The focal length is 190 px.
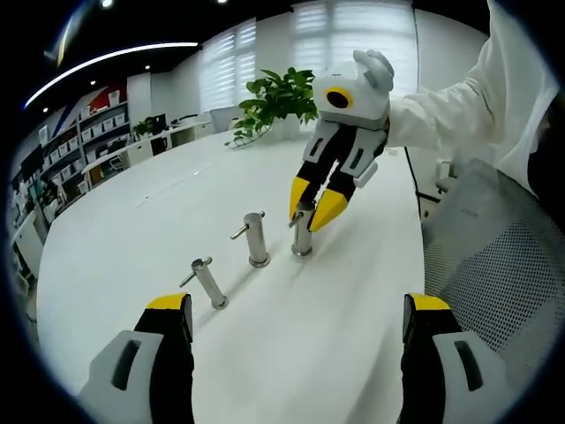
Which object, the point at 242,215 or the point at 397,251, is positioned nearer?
the point at 397,251

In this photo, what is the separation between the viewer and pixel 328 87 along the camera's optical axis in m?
0.141

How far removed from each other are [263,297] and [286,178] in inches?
12.07

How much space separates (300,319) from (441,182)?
171.8cm

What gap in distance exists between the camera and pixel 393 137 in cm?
19.8

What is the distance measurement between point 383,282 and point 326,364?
11.8 cm

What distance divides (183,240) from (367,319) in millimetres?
271

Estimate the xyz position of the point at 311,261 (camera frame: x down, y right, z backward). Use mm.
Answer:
(56, 21, -227)

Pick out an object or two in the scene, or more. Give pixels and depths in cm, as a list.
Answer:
- white bench [133,222]: 28.6 cm

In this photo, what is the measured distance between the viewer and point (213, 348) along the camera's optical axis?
0.129 metres

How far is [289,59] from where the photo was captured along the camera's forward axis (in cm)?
197.9

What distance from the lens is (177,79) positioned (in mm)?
3150

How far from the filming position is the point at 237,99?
2.731m

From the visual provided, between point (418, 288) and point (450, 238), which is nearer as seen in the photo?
point (418, 288)

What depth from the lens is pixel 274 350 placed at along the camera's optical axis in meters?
0.134

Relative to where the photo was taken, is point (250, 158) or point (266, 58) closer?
point (250, 158)

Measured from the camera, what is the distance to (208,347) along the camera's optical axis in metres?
0.129

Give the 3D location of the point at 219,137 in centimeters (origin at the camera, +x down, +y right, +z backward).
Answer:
(-47.7, -45.7, -100.7)
